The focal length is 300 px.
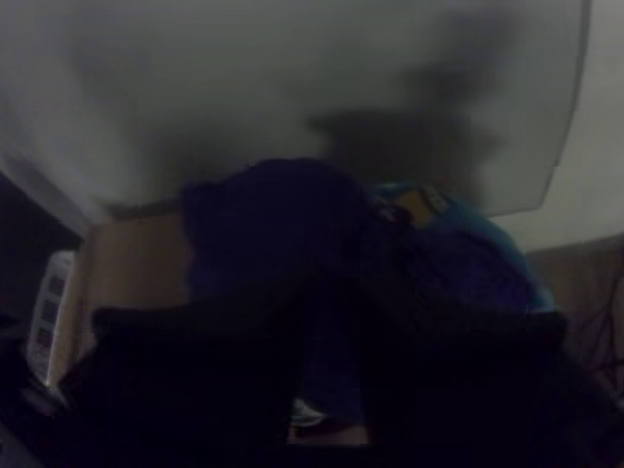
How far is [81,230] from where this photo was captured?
141.8 centimetres

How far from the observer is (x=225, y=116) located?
1.849ft

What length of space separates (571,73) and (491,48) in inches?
7.28

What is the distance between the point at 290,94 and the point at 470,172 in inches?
17.47

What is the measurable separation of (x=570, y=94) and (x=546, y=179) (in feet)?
0.929

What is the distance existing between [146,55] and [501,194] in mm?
897

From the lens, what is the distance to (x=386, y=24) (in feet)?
1.143

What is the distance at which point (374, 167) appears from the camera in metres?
0.654

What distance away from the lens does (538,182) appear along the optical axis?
23.73 inches

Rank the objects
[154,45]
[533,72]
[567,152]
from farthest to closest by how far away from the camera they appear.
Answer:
[567,152]
[154,45]
[533,72]

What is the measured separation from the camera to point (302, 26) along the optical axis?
0.371 m

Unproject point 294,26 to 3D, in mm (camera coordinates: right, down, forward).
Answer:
(-33, -312, 372)

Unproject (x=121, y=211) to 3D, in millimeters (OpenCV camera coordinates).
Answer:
(-800, -68, 1065)

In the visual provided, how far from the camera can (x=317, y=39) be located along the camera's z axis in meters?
0.390

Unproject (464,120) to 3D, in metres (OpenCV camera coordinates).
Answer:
(0.293, -0.213, 0.490)

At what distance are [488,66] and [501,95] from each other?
0.074m

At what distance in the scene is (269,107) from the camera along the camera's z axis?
53.2 cm

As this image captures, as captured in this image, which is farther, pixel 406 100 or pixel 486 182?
pixel 486 182

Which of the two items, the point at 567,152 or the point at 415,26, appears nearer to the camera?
the point at 415,26

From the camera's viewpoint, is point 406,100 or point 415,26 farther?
point 406,100

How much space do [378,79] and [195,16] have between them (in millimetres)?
331

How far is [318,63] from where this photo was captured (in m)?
0.432

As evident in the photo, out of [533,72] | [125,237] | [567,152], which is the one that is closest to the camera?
[533,72]
